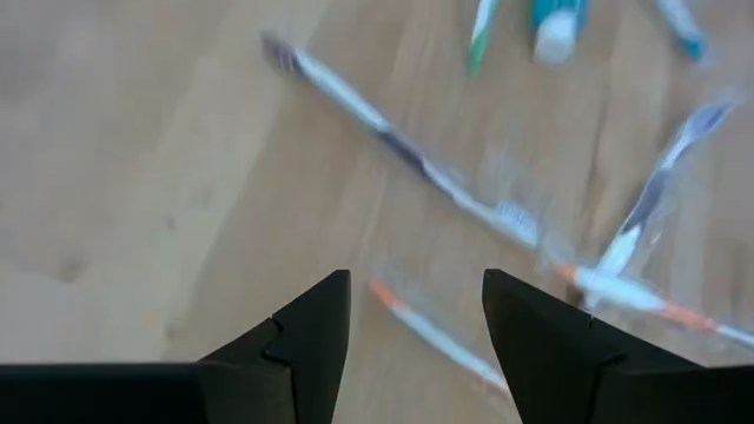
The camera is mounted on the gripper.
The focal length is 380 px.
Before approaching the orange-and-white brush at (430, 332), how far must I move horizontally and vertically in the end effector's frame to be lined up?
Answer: 15 mm to the right, then 63 mm down
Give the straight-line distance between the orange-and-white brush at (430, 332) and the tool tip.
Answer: 89 mm
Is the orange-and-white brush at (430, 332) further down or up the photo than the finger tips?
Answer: down
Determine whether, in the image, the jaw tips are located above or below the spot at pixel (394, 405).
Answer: above
